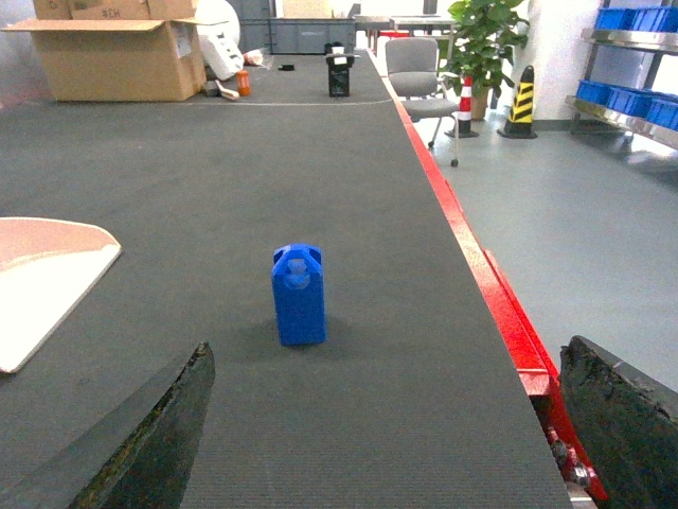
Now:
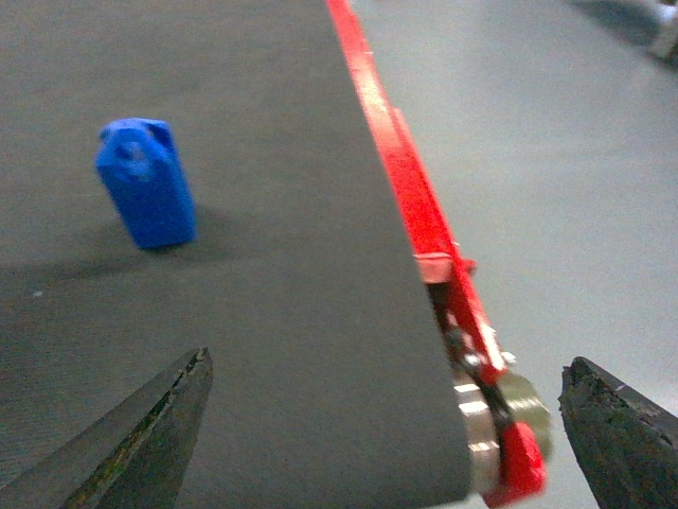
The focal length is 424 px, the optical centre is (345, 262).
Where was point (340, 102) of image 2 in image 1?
[441, 244]
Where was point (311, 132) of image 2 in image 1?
[418, 266]
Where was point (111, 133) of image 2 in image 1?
[284, 252]
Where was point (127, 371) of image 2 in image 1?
[271, 439]
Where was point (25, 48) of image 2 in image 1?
[203, 201]
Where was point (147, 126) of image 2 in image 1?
[309, 249]
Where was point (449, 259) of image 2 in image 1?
[547, 374]
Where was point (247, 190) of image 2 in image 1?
[367, 307]
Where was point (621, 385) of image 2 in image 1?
on the gripper
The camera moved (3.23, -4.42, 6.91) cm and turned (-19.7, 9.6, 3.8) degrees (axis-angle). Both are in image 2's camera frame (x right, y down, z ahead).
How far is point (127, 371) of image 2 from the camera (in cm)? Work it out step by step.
In image 1: (271, 439)
Lens distortion: small
With the camera's turn undone = (271, 439) rotated by (19.7, -9.6, -3.8) degrees = (210, 294)
Parallax in x = 210 − 127 = 83 px
Pixels from centre = 210 − 345 = -135 px
Depth = (focal length × move right − pixels from centre × move ahead) / parallax = (424 × 3.23 − (-135) × 6.91) / 83 = (1369.52 − (-932.85)) / 83 = 2302.37 / 83 = 27.7 cm
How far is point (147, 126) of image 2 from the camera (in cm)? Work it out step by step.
In image 1: (309, 249)
Lens distortion: small
With the camera's turn undone = (309, 249) rotated by (19.7, -9.6, -3.8) degrees = (223, 98)
Parallax in x = 223 − 147 = 76 px
Pixels from centre = 223 − 345 = -122 px
Depth = (focal length × move right − pixels from centre × move ahead) / parallax = (424 × 3.23 − (-122) × 6.91) / 76 = (1369.52 − (-843.02)) / 76 = 2212.54 / 76 = 29.1 cm
